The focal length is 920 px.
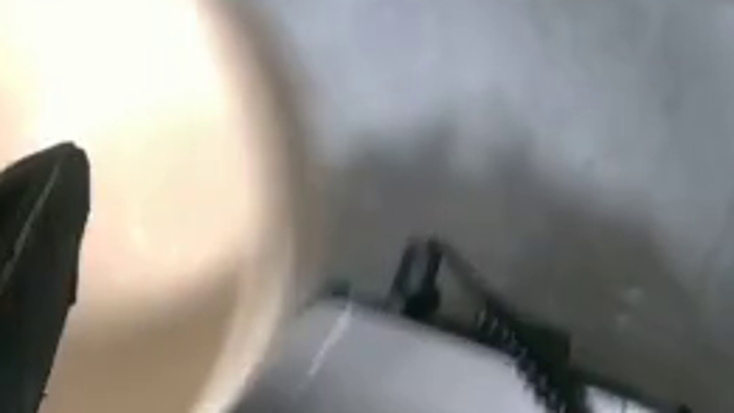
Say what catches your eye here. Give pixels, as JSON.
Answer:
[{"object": "large bowl", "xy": [111, 77]}]

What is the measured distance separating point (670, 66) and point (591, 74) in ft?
0.213

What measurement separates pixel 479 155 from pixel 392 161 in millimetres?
81

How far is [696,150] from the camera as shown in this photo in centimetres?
76.1

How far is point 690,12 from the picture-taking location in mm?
770

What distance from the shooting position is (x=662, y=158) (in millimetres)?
770

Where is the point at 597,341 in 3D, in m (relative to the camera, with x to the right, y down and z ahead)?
(0.195, 0.114, 0.781)

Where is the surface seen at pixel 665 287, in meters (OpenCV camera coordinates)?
(0.247, 0.067, 0.764)

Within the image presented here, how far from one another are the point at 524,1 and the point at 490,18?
33 millimetres

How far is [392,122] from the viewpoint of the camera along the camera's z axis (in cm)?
84.9

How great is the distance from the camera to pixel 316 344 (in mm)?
607

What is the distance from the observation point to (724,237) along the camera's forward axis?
0.751 meters

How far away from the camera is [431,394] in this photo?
1.882 feet

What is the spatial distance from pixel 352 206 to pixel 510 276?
0.524 ft

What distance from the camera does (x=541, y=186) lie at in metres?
0.803
